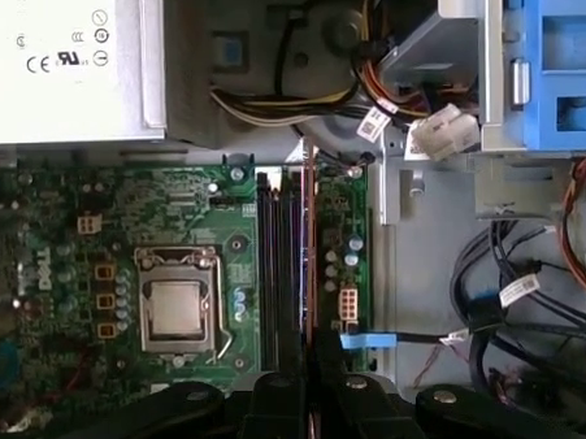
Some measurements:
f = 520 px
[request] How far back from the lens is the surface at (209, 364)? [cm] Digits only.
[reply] 32.7
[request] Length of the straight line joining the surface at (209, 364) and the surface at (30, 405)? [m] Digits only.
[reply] 0.119
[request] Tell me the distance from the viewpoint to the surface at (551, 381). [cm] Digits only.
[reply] 32.3
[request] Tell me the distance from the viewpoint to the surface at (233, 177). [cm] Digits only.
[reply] 31.4
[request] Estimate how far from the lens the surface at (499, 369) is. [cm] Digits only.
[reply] 33.2
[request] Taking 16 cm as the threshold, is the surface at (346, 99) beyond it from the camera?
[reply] yep
